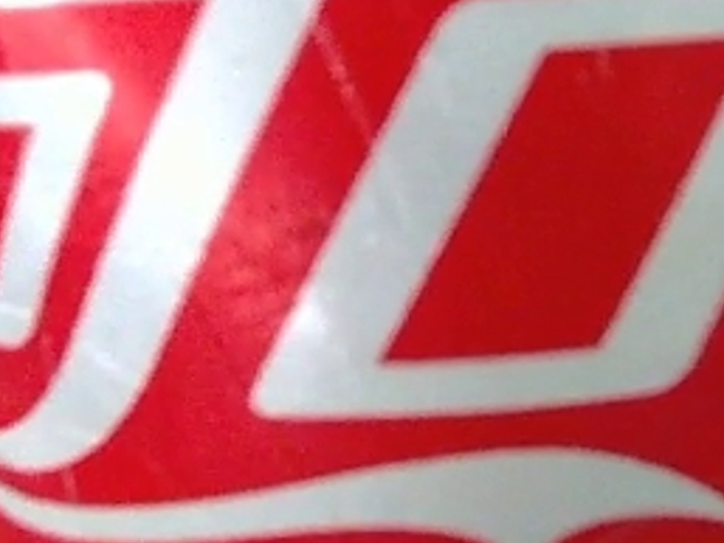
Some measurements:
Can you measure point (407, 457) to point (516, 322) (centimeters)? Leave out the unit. 0.8
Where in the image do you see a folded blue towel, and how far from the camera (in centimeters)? No folded blue towel visible.
